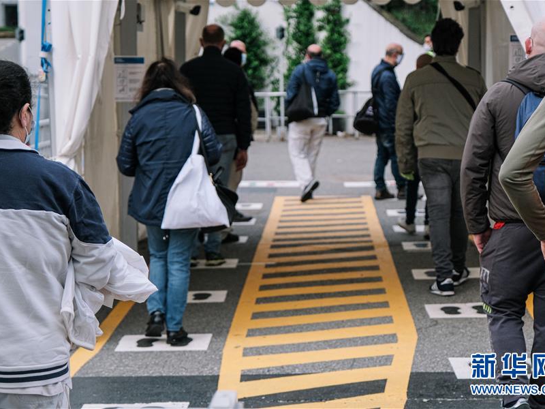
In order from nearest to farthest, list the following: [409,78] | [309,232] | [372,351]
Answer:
1. [372,351]
2. [409,78]
3. [309,232]

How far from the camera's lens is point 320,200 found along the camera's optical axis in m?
24.4

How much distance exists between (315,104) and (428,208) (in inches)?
350

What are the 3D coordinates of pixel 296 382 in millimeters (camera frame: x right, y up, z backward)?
(142, -1043, -10477)

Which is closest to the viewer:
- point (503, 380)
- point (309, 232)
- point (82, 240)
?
point (82, 240)

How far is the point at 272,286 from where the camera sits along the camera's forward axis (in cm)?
1544

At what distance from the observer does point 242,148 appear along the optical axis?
17.0 metres

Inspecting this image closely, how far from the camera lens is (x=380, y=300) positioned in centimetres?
1427

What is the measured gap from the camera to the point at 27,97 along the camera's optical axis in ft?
19.4

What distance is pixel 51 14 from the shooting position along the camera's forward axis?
1230cm

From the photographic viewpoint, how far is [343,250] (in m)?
18.2

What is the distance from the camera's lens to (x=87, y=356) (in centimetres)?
1174

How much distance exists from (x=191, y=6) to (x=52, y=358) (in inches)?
584

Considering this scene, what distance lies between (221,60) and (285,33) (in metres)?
31.6

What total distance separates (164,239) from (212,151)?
68 centimetres

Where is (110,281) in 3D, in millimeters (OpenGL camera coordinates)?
(-564, -267, -6214)

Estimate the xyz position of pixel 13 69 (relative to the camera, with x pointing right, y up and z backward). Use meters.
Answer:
(-0.85, 0.44, -5.86)

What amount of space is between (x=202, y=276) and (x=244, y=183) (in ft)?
38.7

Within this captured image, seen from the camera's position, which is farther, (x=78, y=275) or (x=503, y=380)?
(x=503, y=380)

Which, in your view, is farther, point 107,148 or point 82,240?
point 107,148

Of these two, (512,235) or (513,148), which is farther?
(512,235)

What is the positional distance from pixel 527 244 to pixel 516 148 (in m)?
1.53

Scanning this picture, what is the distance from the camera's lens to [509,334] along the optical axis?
27.4 ft
